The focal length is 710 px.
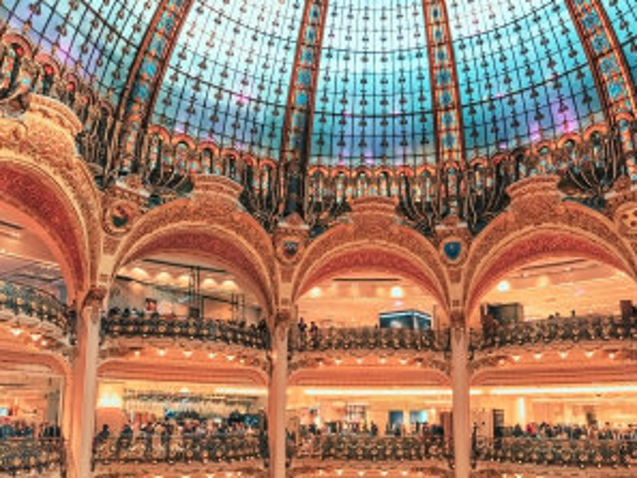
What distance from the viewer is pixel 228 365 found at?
34.2 metres

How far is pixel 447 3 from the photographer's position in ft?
103

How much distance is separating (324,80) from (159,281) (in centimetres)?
1293

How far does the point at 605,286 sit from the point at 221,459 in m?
19.9

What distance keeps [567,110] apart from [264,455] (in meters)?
20.6

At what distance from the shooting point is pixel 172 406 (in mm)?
35332

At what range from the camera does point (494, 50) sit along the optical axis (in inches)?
1253

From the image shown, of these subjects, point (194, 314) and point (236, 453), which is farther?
point (194, 314)

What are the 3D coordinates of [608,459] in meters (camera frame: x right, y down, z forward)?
(11.68, 8.90, 27.64)

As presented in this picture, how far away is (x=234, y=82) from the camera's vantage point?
3333cm

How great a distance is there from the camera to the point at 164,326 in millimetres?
30613

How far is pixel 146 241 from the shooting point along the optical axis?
31.4 metres

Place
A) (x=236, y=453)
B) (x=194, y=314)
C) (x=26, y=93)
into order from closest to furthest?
(x=26, y=93) → (x=236, y=453) → (x=194, y=314)

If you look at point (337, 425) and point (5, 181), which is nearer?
point (5, 181)

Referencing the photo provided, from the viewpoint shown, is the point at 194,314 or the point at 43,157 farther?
the point at 194,314

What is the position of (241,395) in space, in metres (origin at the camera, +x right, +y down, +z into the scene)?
(-3.96, 8.25, 37.88)

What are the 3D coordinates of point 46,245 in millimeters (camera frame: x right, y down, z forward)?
(-11040, 277, 30268)

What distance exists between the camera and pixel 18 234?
3111cm

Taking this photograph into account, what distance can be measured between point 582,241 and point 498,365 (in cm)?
698

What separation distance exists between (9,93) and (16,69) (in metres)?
1.19

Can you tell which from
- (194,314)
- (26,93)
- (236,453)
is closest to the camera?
(26,93)

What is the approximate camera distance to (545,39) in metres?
30.4

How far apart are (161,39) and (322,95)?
785 centimetres
